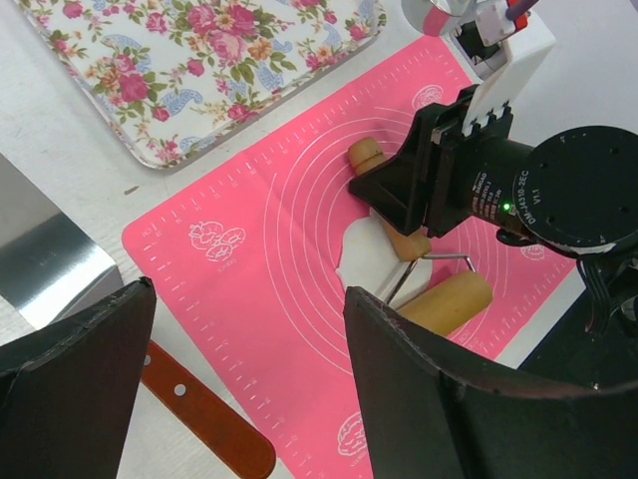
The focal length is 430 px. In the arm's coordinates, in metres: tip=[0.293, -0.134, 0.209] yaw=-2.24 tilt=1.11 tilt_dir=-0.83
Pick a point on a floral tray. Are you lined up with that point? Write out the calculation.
Floral tray: at (180, 65)
Spot straight below the gripper: (177, 315)
Gap right in the picture ≈ -0.009 m
Gap up in the picture ≈ 0.211 m
Picture right, in the arm's axes = (cos(yaw), sin(yaw)) = (cos(-2.24), sin(-2.24)) = (-0.620, -0.784)
Picture up, in the arm's axes = (-sin(yaw), cos(yaw)) = (0.784, -0.620)
Move = gap right × picture right + gap up × picture up = -0.009 × (-0.620, -0.784) + 0.211 × (0.784, -0.620) = (0.171, -0.124) m
Goal = tip + move = (0.293, -0.134) + (0.171, -0.124) = (0.464, -0.258) m
Length of the move = √(0.171² + (-0.124)²) = 0.211 m
Lined up (within 0.02 m)? 0.211 ≥ 0.02, so no
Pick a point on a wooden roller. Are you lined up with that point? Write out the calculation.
Wooden roller: at (459, 298)
Spot straight below the gripper: (177, 315)
Gap right in the picture ≈ 0.238 m
Gap up in the picture ≈ 0.019 m
Picture right, in the arm's axes = (cos(yaw), sin(yaw)) = (cos(-2.24), sin(-2.24)) = (-0.620, -0.784)
Picture up, in the arm's axes = (-sin(yaw), cos(yaw)) = (0.784, -0.620)
Move = gap right × picture right + gap up × picture up = 0.238 × (-0.620, -0.784) + 0.019 × (0.784, -0.620) = (-0.133, -0.198) m
Goal = tip + move = (0.293, -0.134) + (-0.133, -0.198) = (0.160, -0.332) m
Length of the move = √((-0.133)² + (-0.198)²) = 0.239 m
Lined up (within 0.02 m)? 0.239 ≥ 0.02, so no
